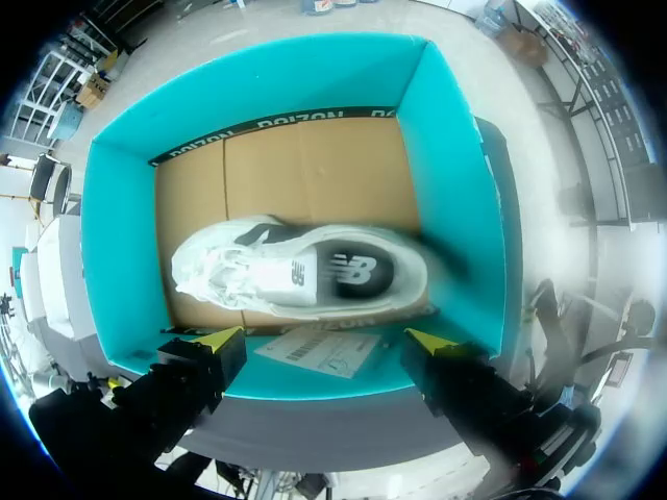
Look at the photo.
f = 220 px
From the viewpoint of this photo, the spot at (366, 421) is 28.9 cm away.
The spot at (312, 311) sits 18.6 cm from the camera.
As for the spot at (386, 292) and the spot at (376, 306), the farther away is the spot at (386, 292).
